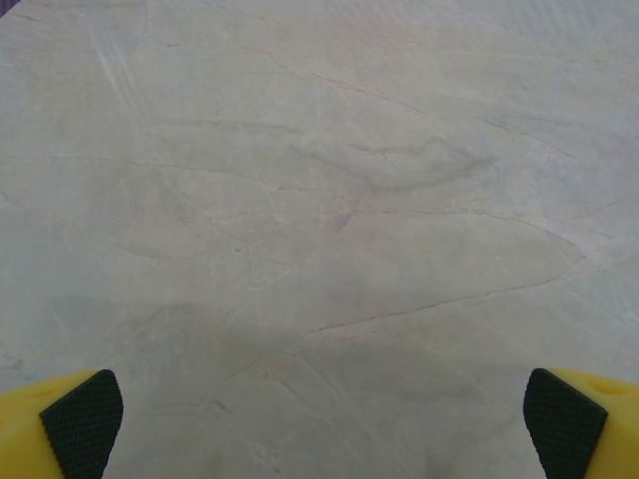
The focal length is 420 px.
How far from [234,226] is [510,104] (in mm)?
169

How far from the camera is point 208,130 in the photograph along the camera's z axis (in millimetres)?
223

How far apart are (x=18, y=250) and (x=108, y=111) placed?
96 millimetres

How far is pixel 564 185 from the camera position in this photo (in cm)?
19.7

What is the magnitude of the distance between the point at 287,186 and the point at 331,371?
0.090 metres

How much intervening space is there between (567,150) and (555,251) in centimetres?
6.6

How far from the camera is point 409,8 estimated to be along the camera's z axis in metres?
0.296

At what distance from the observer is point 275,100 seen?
0.777 feet

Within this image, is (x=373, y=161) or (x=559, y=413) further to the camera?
(x=373, y=161)

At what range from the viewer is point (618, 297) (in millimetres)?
163

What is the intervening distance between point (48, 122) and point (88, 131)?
0.027 m

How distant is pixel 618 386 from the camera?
0.078 meters

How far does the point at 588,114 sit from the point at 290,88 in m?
0.168

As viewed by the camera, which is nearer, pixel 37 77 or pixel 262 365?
pixel 262 365

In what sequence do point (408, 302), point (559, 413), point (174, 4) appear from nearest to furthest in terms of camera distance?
point (559, 413) → point (408, 302) → point (174, 4)

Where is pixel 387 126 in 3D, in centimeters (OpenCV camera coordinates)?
(3.7, -6.1, 22.3)

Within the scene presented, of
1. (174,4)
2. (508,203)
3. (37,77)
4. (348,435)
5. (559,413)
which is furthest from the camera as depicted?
(174,4)

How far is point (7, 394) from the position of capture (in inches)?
3.04

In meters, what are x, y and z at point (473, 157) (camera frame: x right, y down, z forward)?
(0.078, -0.042, 0.209)

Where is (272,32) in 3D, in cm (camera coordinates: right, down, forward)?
(-3.2, -14.2, 28.0)

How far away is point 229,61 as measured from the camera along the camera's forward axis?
0.855 feet

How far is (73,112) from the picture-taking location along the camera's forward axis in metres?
0.234

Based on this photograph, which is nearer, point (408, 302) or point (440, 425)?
point (440, 425)
